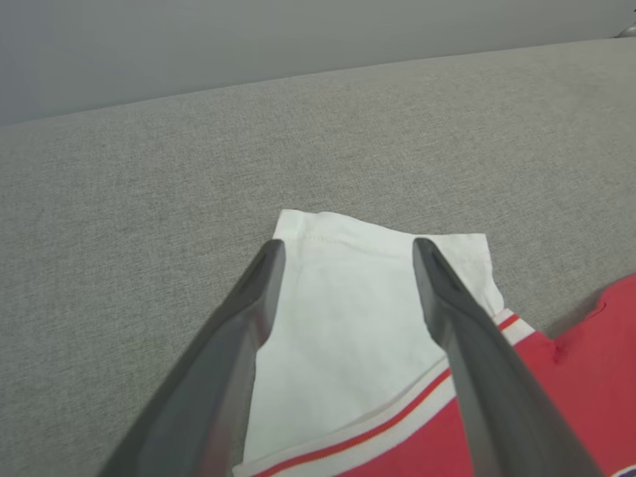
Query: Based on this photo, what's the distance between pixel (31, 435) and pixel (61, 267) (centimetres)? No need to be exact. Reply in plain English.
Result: They're about 8 centimeters apart.
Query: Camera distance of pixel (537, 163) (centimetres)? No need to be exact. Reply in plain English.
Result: I'd say 23 centimeters.
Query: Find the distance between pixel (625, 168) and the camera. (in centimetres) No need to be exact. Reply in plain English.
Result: Pixel (625, 168) sits about 24 centimeters away.
